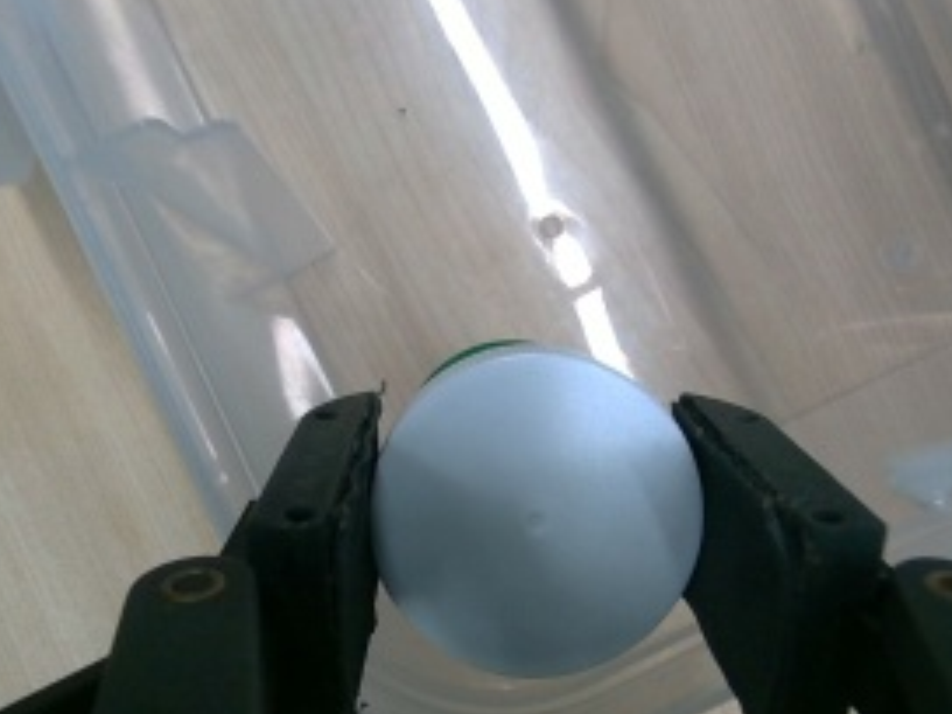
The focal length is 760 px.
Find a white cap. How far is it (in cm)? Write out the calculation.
Position in the image: (537, 484)
Edges: (389, 441), (680, 586)
Size in the image = sqrt((680 - 389)^2 + (586 - 441)^2) = 325 px
Physical size ≈ 3.8 cm
Distance = focal length * physical size / size in the image = 760 * 3.8 / 325 = 8.9 cm
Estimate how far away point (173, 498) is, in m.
0.20
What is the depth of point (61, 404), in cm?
20.1
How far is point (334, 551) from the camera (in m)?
0.07
